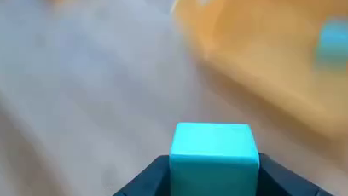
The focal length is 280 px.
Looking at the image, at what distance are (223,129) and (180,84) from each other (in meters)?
0.20

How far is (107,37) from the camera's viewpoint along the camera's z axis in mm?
368

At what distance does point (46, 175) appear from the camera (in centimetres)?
27.8

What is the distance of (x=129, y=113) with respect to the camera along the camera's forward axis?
0.30 meters

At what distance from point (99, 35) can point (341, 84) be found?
289 mm

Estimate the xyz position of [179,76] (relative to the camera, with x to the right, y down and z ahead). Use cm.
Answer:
(0.7, -2.3, 31.0)

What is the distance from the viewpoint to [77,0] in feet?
1.39

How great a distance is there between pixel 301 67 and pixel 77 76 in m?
0.25

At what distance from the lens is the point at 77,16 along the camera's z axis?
402mm

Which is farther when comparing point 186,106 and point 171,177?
point 186,106

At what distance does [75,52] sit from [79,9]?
0.08 metres

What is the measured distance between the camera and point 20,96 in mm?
343

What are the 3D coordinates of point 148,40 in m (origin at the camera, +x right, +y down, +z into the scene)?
(-0.031, -0.070, 0.350)

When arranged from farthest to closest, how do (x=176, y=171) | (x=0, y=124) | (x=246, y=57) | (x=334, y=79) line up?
(x=0, y=124) → (x=246, y=57) → (x=334, y=79) → (x=176, y=171)

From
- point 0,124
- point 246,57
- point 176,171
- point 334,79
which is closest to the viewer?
point 176,171

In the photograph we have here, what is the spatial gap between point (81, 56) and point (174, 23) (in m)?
0.12

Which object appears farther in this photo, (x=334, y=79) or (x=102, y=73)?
(x=102, y=73)

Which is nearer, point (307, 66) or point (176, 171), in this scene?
point (176, 171)

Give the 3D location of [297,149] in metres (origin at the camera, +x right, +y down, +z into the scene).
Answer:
(0.111, 0.046, 0.240)

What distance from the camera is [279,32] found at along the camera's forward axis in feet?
1.01

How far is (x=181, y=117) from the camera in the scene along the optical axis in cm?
28.2

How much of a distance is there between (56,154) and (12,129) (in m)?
0.07

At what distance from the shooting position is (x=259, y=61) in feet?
0.97
